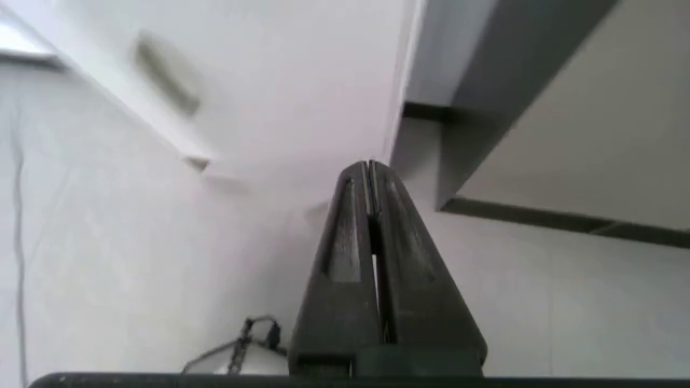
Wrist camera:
The image puts the surface at (164,363) at a depth of ninety-seven centimetres.
The surface at (439,225) is at a depth of one hundred five centimetres.
The camera is separated from the surface at (240,189) by one hundred five centimetres.
